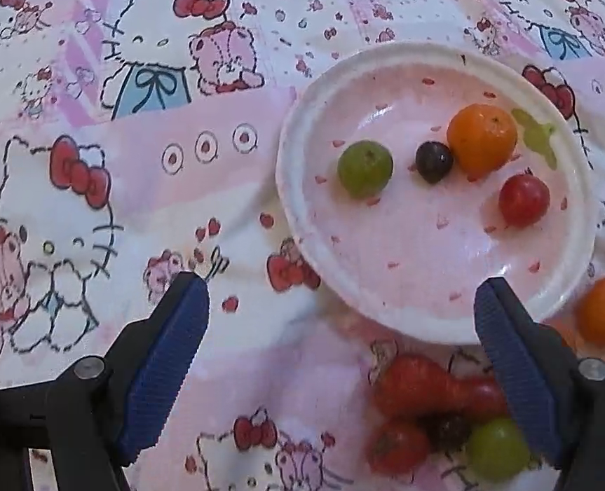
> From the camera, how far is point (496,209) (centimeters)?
25.1cm
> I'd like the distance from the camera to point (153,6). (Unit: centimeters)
27.4cm
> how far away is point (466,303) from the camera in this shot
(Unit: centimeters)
22.4cm
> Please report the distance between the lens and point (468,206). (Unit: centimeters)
25.1cm
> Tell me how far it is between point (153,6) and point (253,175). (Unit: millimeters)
166mm
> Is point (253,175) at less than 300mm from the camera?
yes
